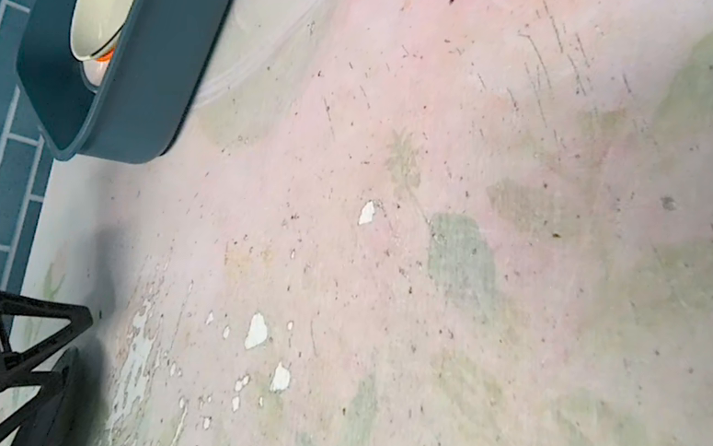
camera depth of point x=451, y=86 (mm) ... 284
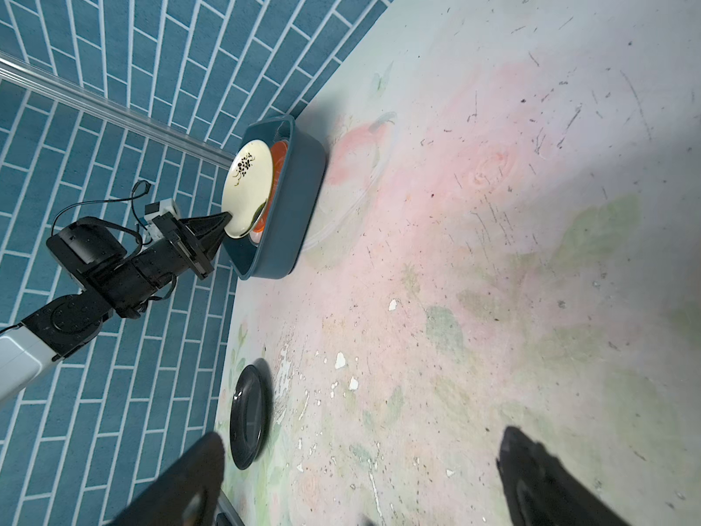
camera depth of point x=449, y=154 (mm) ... 280
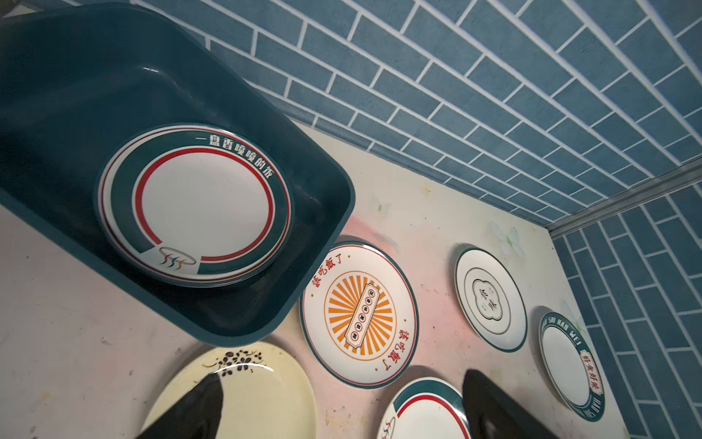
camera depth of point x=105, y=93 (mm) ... 304
